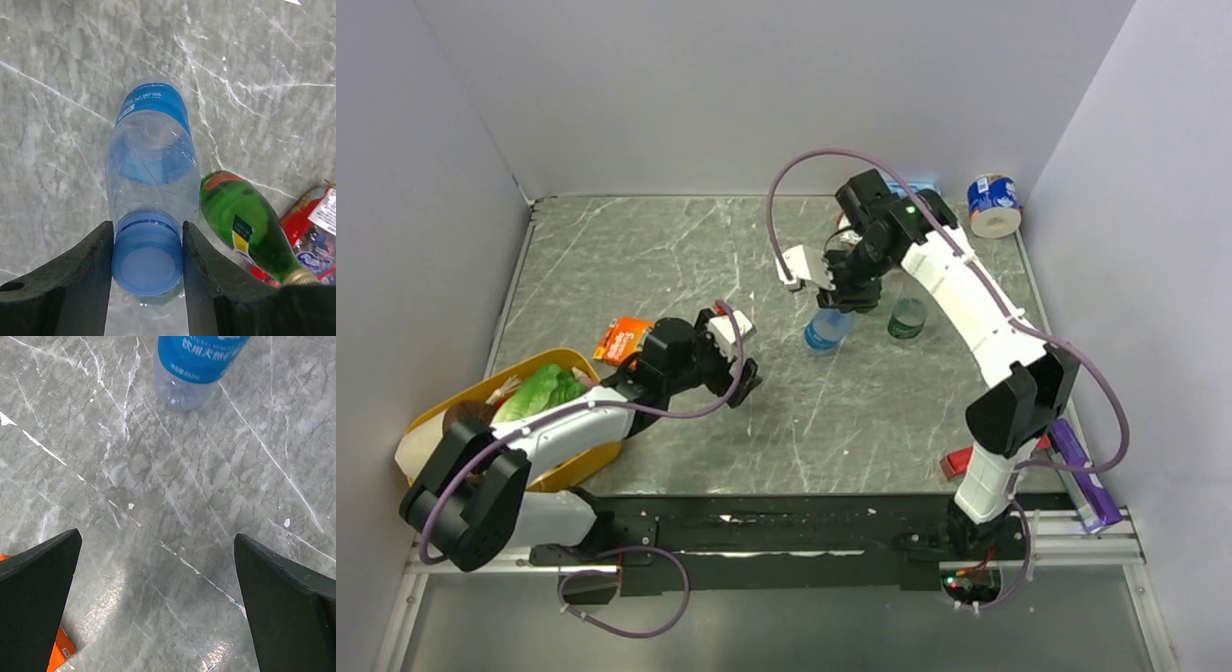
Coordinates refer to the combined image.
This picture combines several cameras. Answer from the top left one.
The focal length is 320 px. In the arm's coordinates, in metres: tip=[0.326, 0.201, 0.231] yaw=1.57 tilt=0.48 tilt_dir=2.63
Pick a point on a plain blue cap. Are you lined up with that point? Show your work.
Plain blue cap: pixel (148, 263)
Where the gripper would land: (147, 229)
Error right in the picture ≈ -0.003 m
Error up in the picture ≈ -0.003 m
Picture right, in the arm's axes = (cos(yaw), sin(yaw)) = (cos(1.57), sin(1.57)) = (0.001, 1.000)
Picture up, in the arm's axes = (-sin(yaw), cos(yaw)) = (-1.000, 0.001)
Move = error right × picture right + error up × picture up = -0.003 × (0.001, 1.000) + (-0.003) × (-1.000, 0.001) = (0.003, -0.003) m
Target = tip + move = (0.326, 0.201) + (0.003, -0.003) = (0.329, 0.198) m
Distance to move = √(0.003² + (-0.003)²) = 0.004 m
Lined up (within 0.02 m)? 0.004 < 0.02, so yes
